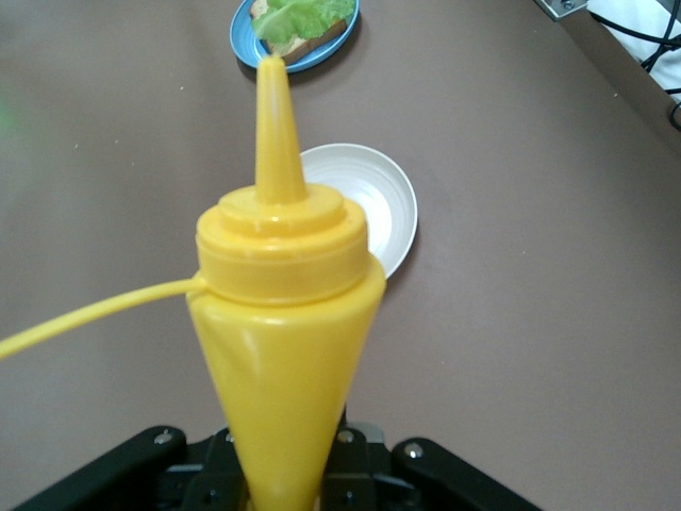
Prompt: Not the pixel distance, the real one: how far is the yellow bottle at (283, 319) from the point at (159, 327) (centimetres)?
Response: Roughly 47.3 centimeters.

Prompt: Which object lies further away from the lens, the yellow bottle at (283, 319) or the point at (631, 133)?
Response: Looks like the point at (631, 133).

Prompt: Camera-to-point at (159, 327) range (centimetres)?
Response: I'd estimate 49.4 centimeters.

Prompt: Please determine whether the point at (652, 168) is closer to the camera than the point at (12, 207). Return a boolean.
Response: true

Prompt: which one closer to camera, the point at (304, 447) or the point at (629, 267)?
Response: Pretty sure it's the point at (304, 447).

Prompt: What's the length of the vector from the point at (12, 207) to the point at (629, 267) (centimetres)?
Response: Roughly 82.6 centimeters.

